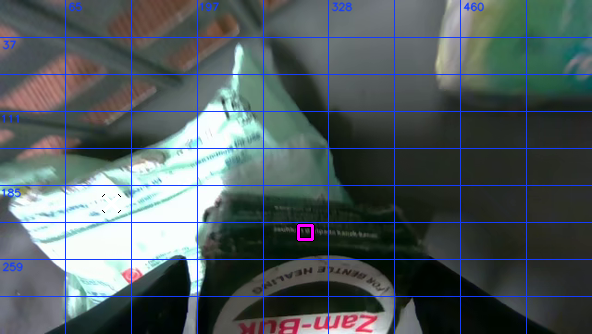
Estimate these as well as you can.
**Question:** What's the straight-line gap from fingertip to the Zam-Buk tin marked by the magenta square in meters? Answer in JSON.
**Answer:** {"answer_m": 0.026}

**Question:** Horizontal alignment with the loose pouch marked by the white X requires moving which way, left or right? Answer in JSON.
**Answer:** {"answer": "left"}

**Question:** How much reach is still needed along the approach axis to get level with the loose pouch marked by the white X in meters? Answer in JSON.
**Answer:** {"answer_m": 0.007}

